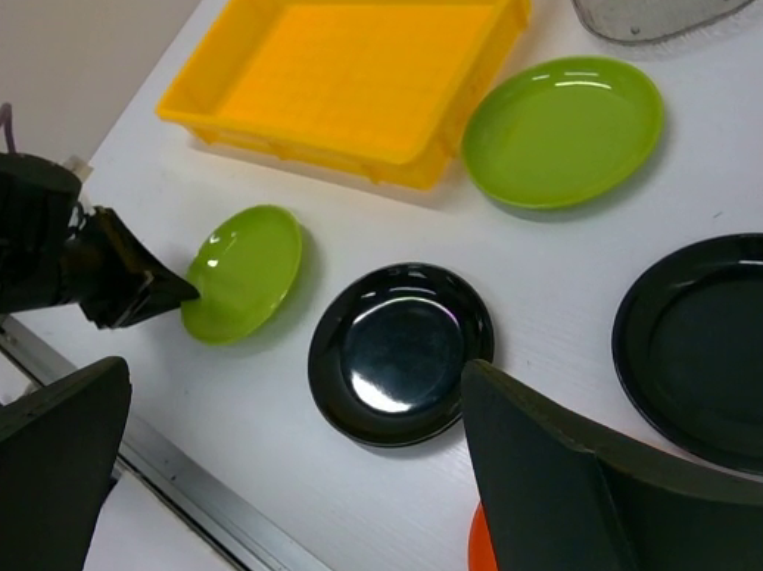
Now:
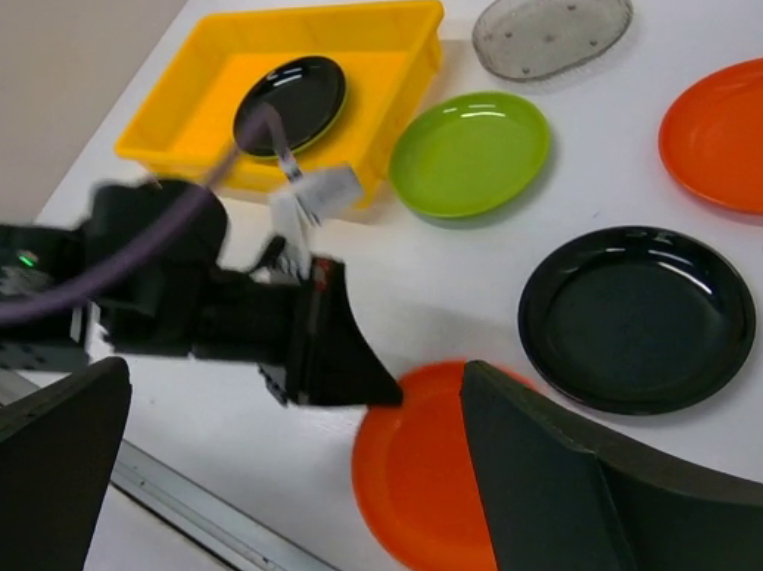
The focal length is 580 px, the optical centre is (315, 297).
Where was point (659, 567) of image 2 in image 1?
on the gripper
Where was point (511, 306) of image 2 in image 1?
[604, 324]
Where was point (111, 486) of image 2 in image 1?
[141, 480]
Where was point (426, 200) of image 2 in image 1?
[504, 185]
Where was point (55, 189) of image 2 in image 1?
[97, 149]
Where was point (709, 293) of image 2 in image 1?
out of view
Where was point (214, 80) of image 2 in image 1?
[268, 33]
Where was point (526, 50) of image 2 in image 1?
[638, 6]
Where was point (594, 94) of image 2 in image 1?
[724, 63]
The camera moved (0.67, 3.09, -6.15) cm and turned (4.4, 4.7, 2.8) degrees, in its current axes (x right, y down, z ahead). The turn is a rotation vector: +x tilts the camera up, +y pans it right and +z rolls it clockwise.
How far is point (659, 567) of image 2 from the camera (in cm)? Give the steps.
Match in image 1: it moves with the camera, so can't triangulate
Depth by eye: about 6.3 cm
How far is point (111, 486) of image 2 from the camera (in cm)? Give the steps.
Match in image 1: (141, 480)
Lens distortion: small
With the camera's turn undone = (141, 480) rotated by (-4.4, -4.7, -2.8) degrees = (93, 546)
Parallax in y = 546 - 486 = 60 px
Pixels from centre = 546 - 297 = 249 px
Depth = (focal length * move down - pixels from centre * move ahead) / parallax = (580 * 3.09 - 249 * (-6.15)) / 60 = (1792.2 - (-1531.35)) / 60 = 3323.55 / 60 = 55.4 cm
